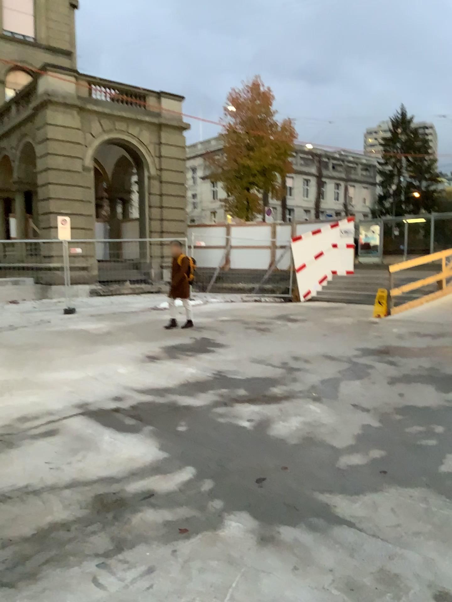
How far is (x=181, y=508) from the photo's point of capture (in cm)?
294

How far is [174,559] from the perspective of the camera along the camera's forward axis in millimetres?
2467

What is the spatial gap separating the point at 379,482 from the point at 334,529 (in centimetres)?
66

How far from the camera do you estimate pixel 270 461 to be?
11.7 feet

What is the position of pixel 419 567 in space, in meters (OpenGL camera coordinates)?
(0.91, -1.28, -2.35)

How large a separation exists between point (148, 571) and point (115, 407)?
2667 mm

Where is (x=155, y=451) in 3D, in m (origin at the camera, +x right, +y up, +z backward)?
(-0.53, -1.20, -3.81)

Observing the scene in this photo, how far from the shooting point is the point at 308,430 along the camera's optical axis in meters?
4.17

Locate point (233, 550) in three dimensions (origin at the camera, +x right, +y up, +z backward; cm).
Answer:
(4, -129, -253)

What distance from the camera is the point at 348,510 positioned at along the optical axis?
2854 millimetres

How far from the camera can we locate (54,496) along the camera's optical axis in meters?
3.14

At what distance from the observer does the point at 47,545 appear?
2.62 meters

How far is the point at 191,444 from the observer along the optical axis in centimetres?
393

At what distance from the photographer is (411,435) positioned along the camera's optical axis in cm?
399
